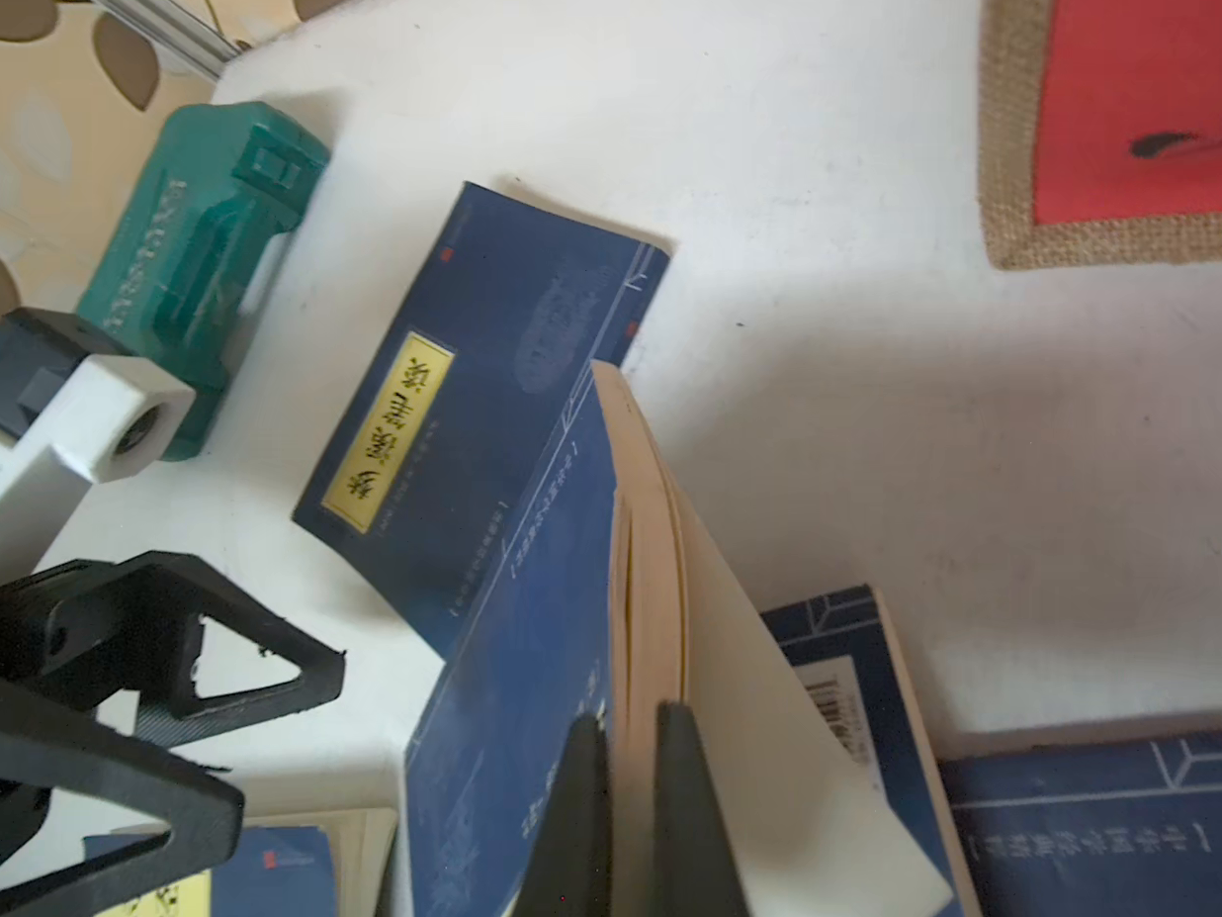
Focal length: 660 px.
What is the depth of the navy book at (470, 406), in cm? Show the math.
Actual size ≈ 18.8 cm
Edge pixels: (373, 587), (572, 219)
Apparent size = √((572 - 373)² + (587 - 219)²) = 418 px
Distance from the camera = focal length · actual size / apparent size = 660 · 18.8 / 418 = 29.7 cm
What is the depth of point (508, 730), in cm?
19.1
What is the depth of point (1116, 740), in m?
0.161
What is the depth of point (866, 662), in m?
0.182
